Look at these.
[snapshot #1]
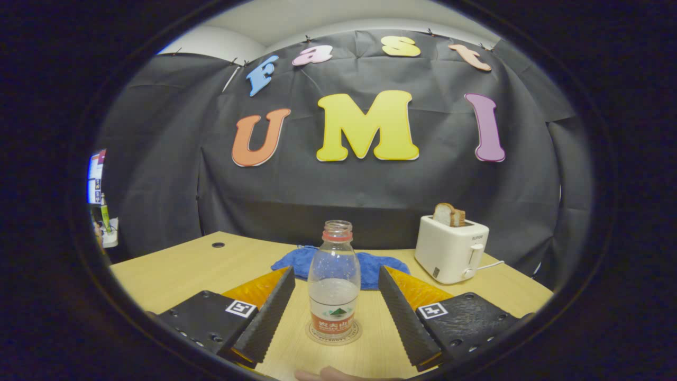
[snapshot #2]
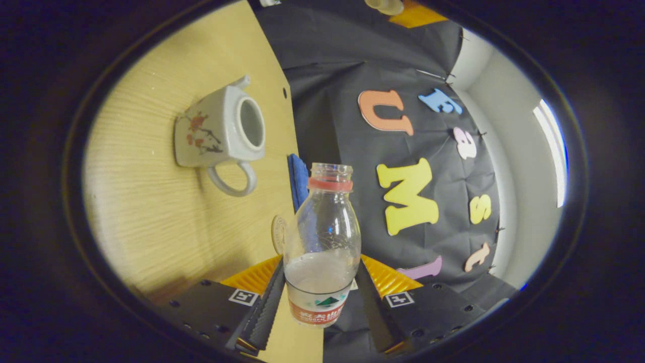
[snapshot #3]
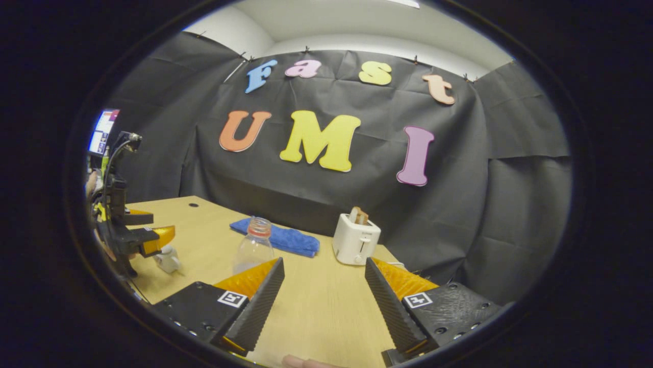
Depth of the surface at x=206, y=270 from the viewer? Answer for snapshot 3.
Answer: around 10.1 inches
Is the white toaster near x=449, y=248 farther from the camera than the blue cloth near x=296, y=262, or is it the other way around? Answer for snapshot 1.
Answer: the blue cloth
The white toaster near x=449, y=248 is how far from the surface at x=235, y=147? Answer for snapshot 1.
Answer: around 39.1 inches
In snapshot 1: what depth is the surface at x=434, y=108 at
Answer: around 18.4 inches
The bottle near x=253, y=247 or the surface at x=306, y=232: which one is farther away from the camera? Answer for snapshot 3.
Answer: the surface at x=306, y=232
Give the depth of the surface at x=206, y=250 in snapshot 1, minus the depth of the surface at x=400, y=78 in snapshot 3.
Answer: -9.7 inches
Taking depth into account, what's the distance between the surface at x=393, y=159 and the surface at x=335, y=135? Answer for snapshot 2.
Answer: around 12.4 inches
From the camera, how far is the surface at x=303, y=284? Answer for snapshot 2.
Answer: around 3.8 inches
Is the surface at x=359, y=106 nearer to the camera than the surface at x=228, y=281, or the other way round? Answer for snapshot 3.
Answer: the surface at x=228, y=281
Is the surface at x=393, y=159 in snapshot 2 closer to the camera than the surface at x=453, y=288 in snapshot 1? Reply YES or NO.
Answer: NO
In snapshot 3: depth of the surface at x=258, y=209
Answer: around 32.0 inches
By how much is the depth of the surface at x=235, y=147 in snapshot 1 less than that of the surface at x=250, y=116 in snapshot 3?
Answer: 4.7 inches
